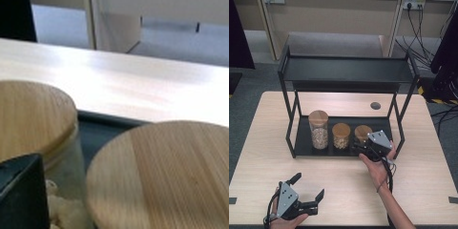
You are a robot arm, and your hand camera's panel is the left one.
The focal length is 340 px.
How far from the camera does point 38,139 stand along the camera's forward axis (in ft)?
0.490

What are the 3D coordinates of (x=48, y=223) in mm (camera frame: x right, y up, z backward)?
(-18, -30, -96)

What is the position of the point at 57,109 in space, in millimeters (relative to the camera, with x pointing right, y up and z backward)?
(-26, 2, -169)

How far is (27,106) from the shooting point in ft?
0.565

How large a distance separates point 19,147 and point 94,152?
15.8cm

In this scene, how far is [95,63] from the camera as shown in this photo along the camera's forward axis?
1.628 ft

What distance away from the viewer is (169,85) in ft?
1.389

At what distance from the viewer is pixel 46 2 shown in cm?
210.6

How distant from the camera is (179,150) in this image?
14.4 cm

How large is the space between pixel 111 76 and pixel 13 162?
0.372 metres

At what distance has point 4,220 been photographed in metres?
0.075

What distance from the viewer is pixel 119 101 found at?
39.4cm

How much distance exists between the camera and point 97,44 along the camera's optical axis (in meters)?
2.112

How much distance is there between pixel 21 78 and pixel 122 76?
0.419 ft

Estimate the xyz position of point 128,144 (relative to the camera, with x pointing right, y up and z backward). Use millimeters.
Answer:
(7, -13, -152)
